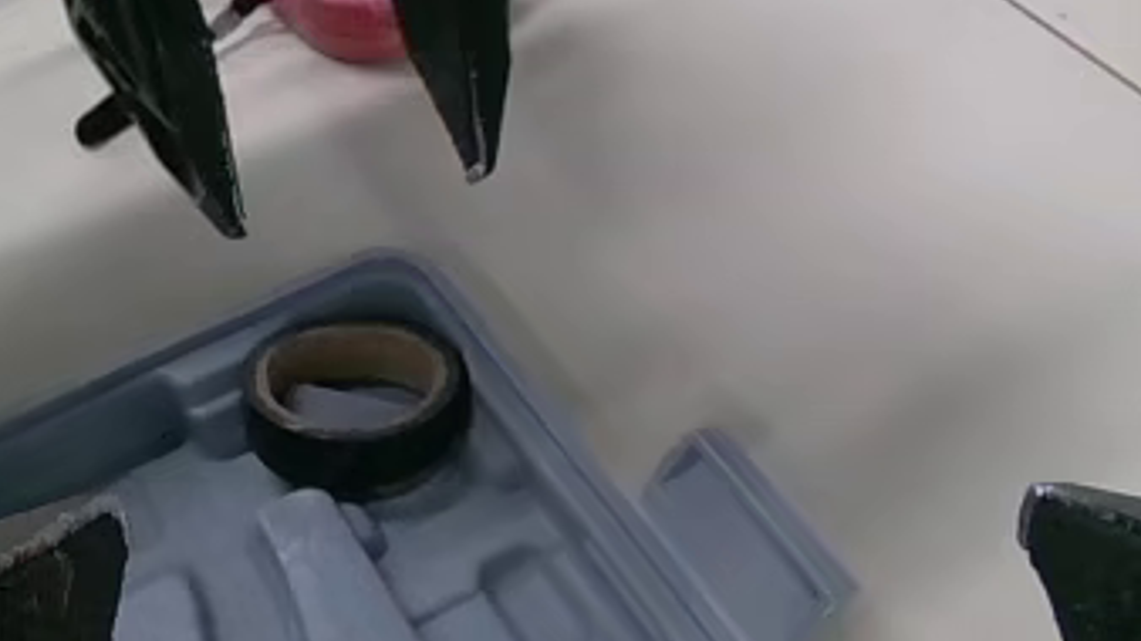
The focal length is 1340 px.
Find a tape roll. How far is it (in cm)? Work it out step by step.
Pixel: (349, 460)
Endpoints: (244, 409), (470, 409)
Size in the image = 470 − 244 = 226 px
True size ≈ 4.3 cm
Distance from the camera = focal length × true size / size in the image = 1340 × 4.3 / 226 = 25.5 cm
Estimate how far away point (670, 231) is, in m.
0.299
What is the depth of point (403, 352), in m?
0.267
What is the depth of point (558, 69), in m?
0.335
